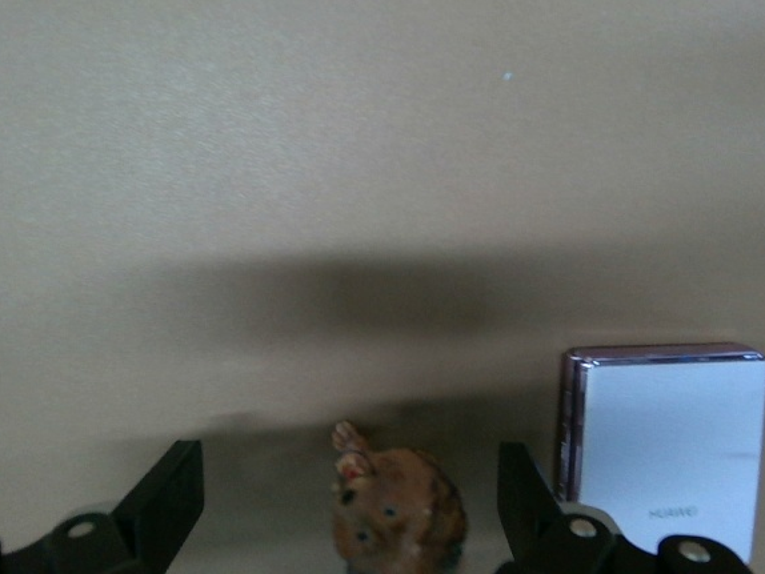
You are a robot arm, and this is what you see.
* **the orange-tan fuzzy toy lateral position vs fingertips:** 15 mm to the right
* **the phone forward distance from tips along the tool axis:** 24 mm
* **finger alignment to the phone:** 113 mm to the right; 1 mm up
